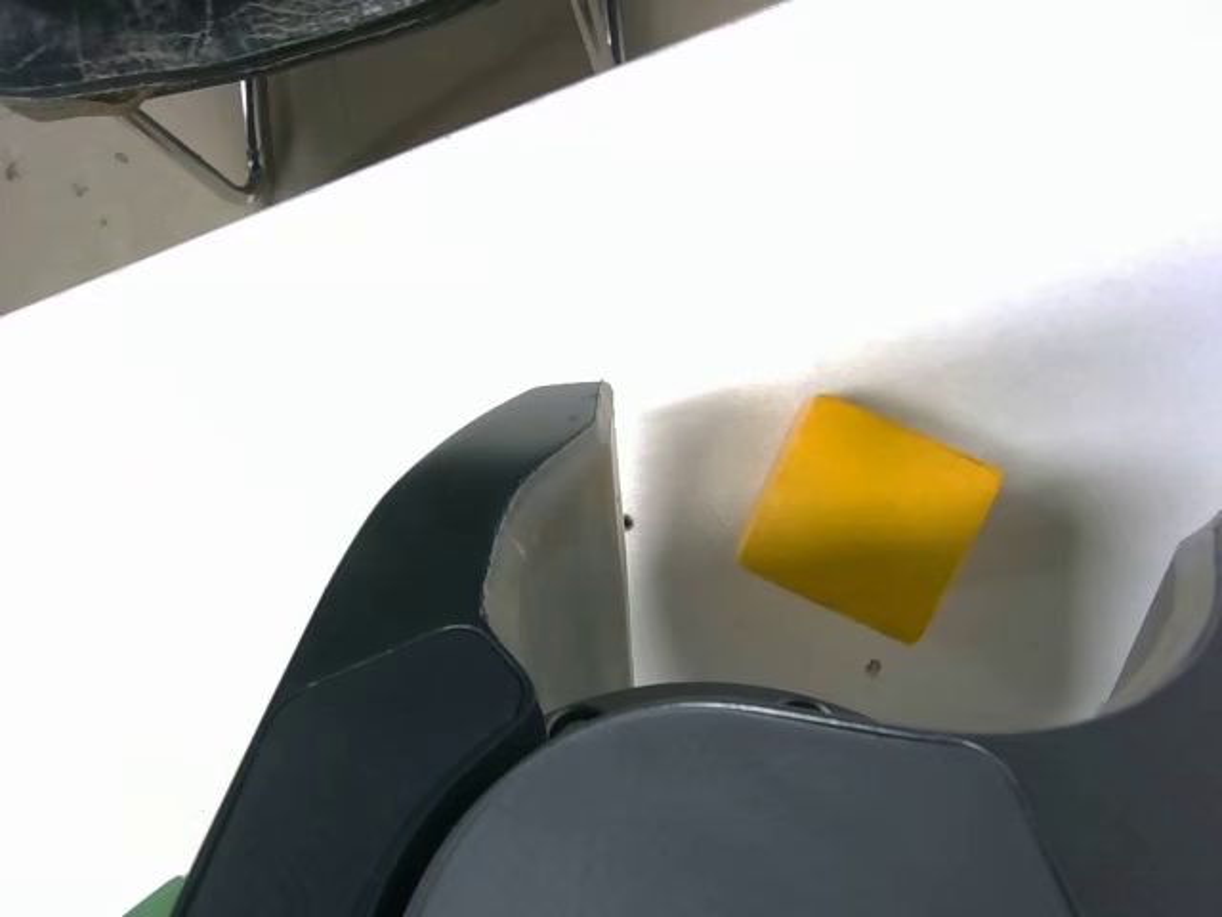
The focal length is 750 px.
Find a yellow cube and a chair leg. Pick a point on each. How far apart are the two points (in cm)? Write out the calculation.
Yellow cube: pixel (869, 518), depth ≈ 16.2 cm
Chair leg: pixel (251, 130), depth ≈ 98.4 cm
Offset in the image plane ≈ 69.5 cm
Depth offset = 98.4 - 16.2 = 82.2 cm
Distance = √(offset in the image plane² + depth offset²) = √(69.5² + 82.2²) = 107.6 cm
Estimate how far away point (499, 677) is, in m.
0.069
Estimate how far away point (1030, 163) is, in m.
0.177
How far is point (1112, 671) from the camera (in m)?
0.178
